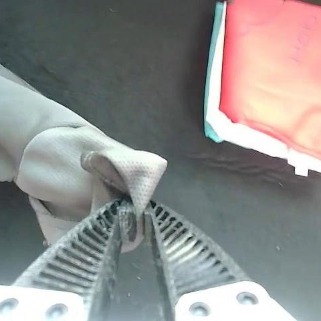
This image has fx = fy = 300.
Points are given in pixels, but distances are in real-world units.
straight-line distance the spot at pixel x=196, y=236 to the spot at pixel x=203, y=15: 300 mm
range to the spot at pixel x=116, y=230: 111 mm
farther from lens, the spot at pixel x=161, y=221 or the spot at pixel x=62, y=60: The spot at pixel x=62, y=60
